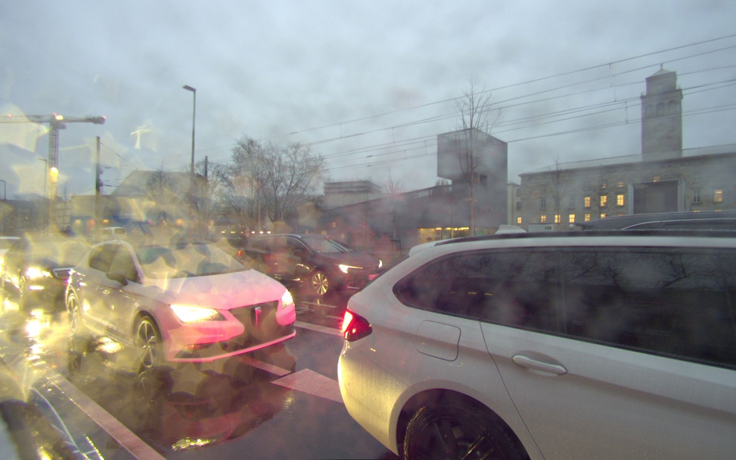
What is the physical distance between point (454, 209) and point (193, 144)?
101 feet

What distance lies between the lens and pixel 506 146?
49.1 m

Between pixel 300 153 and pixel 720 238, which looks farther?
pixel 300 153

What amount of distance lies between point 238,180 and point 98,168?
32.2m

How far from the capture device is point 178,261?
6.07 metres

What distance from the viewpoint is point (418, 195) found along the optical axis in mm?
47129

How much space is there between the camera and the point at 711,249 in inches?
60.3

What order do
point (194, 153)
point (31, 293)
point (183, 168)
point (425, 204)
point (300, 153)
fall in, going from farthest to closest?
1. point (300, 153)
2. point (183, 168)
3. point (425, 204)
4. point (194, 153)
5. point (31, 293)

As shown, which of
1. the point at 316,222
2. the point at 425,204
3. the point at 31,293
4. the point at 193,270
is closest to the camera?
the point at 193,270

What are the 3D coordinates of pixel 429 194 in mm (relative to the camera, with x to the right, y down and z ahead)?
(8154, -4034, 46008)

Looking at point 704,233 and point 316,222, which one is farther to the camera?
point 316,222

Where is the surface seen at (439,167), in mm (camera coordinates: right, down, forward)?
(9157, -7058, 45128)

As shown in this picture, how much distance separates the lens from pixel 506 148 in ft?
161

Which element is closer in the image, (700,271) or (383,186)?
(700,271)

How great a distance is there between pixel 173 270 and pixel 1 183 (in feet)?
210

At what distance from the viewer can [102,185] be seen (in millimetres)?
33240

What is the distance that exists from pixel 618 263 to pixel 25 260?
37.0ft

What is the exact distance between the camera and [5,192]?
51.4m

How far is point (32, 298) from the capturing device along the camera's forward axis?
8993mm

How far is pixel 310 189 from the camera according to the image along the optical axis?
79.5 metres

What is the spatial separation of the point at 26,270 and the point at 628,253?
11480 mm

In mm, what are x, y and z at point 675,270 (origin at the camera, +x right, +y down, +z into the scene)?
(1294, 168, 1581)

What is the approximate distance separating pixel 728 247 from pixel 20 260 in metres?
11.6
